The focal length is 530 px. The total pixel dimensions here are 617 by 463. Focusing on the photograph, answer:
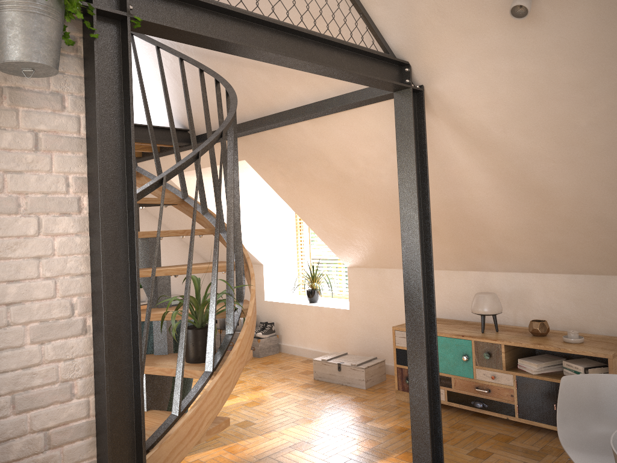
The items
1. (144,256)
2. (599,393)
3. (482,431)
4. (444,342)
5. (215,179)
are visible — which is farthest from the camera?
(444,342)

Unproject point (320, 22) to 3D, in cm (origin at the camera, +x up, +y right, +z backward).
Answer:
(113, 7, -324)

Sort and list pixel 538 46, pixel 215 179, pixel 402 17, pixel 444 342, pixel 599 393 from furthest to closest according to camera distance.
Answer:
pixel 444 342 → pixel 215 179 → pixel 402 17 → pixel 538 46 → pixel 599 393

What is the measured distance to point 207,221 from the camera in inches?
150

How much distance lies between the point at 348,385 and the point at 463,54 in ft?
11.0

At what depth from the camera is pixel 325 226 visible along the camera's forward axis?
5.32m

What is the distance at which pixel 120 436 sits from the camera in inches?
75.0

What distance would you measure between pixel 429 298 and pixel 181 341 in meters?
1.58

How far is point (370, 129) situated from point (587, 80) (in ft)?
4.80

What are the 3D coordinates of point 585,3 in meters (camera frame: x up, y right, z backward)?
(0.95, 1.28, -2.46)

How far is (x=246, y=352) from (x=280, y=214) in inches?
176

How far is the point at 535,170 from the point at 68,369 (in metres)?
2.92

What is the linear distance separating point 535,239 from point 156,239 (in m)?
2.93

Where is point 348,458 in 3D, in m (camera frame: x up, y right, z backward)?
(-1.66, 0.27, -3.54)

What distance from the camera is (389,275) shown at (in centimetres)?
545

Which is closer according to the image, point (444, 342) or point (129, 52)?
point (129, 52)

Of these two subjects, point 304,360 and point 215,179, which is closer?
point 215,179

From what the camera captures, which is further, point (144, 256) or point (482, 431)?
point (482, 431)

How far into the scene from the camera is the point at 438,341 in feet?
14.3

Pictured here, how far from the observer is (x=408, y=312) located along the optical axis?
10.6 ft

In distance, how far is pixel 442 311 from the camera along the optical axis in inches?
197

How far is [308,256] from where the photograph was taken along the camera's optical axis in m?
7.26

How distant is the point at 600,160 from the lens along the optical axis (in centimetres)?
316
